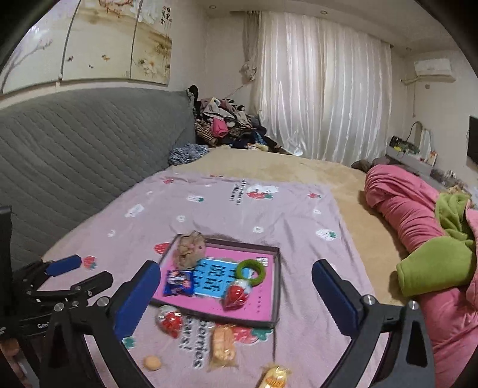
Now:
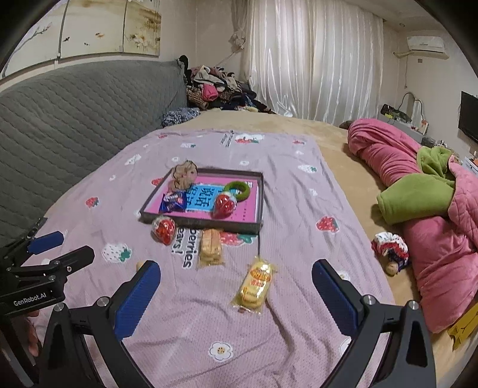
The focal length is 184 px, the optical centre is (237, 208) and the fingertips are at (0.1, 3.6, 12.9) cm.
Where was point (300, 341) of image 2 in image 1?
out of view
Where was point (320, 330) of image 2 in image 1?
out of view
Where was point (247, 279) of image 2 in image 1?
[262, 385]
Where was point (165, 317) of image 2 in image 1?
out of view
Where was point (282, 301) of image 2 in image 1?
out of view
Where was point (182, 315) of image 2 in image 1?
out of view
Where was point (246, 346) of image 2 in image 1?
out of view
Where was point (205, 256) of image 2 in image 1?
[217, 361]
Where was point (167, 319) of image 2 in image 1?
out of view
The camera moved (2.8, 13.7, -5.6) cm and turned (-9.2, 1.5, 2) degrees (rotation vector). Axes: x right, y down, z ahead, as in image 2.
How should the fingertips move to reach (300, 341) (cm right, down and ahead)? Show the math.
Match in image 1: out of view, so can't triangulate
Estimated depth ≈ 21.4 cm
Right of the camera ≈ 9.7 cm
Down from the camera ≈ 20.3 cm
From the fingertips = (right, down, depth) − fingertips = (9.7, 20.3, 21.4) − (0.1, 3.6, 12.9) = (9.6, 16.7, 8.5) cm
Between the fingers? no
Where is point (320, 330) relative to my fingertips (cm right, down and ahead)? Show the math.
Match in image 1: out of view, so can't triangulate
Estimated depth ≈ 22.4 cm
Right of the camera ≈ 13.3 cm
Down from the camera ≈ 19.6 cm
From the fingertips = (right, down, depth) − fingertips = (13.3, 19.6, 22.4) − (0.1, 3.6, 12.9) = (13.2, 16.0, 9.5) cm
Between the fingers? no
